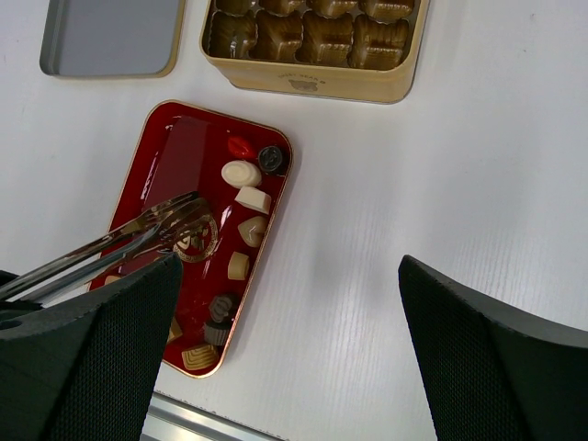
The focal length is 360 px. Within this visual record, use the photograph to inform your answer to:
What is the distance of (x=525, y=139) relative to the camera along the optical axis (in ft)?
0.92

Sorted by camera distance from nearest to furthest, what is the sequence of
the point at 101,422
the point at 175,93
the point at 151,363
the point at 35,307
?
the point at 101,422
the point at 151,363
the point at 35,307
the point at 175,93

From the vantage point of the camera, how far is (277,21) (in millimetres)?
317

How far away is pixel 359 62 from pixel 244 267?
20.8 cm

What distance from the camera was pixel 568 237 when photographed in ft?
0.87

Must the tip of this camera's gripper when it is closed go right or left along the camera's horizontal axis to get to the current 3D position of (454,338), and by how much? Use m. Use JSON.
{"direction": "right", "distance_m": 0.046}

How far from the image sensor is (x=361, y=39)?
305mm

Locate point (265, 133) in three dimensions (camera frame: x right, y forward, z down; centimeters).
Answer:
(-2.8, 33.4, -8.0)

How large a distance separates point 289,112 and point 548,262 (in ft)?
0.81

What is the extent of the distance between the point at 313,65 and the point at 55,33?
0.36m

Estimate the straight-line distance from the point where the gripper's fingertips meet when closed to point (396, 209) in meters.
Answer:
0.18

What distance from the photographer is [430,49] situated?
30.7 cm

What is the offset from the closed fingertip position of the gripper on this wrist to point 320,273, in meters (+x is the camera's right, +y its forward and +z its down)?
(0.025, 0.170, 0.029)

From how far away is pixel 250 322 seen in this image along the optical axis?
0.34 m

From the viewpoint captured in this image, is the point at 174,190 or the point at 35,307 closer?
the point at 35,307

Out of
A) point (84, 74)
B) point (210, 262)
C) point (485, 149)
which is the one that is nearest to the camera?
point (485, 149)

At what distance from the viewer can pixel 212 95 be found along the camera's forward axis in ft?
1.21

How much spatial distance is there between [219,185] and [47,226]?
230 millimetres

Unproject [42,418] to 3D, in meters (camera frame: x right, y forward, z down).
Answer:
(-0.051, 0.072, 0.040)

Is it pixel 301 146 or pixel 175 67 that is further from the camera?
pixel 175 67

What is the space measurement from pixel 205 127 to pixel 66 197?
19.3 centimetres

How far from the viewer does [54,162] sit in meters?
0.42

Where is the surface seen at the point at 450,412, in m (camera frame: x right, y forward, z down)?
(0.044, 0.101, 0.054)

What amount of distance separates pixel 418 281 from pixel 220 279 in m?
0.25

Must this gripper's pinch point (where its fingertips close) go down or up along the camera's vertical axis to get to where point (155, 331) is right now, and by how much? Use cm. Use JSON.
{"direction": "down", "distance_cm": 2.1}

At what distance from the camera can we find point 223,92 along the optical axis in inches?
14.32
